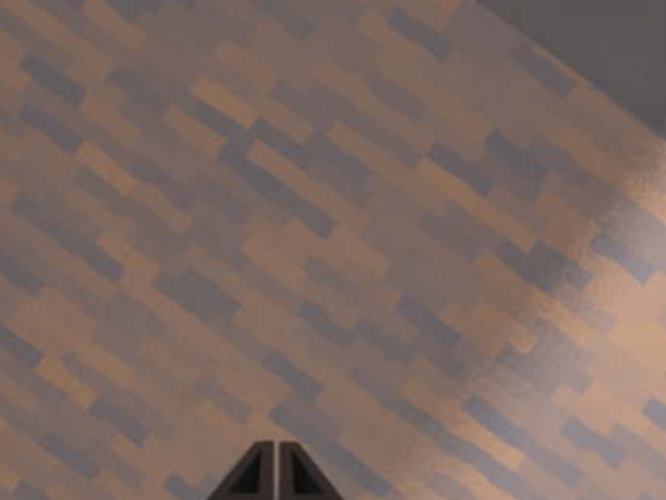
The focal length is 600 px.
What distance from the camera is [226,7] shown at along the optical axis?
0.23 m

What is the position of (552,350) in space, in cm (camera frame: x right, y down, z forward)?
(8.8, 4.0, 26.0)

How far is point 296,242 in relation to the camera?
9.77 inches

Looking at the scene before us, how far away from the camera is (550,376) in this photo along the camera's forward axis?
10.31 inches

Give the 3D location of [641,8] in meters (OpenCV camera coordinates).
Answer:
(0.121, -0.096, 0.247)

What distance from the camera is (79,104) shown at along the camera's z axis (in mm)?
235

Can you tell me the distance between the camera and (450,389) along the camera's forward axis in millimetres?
260

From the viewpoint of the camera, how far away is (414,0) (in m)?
0.24

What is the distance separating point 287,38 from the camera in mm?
237

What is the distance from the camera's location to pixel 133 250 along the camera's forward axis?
0.802 ft

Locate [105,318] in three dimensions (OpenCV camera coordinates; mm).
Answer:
(-96, 29, 247)

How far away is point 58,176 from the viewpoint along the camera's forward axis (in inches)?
9.39
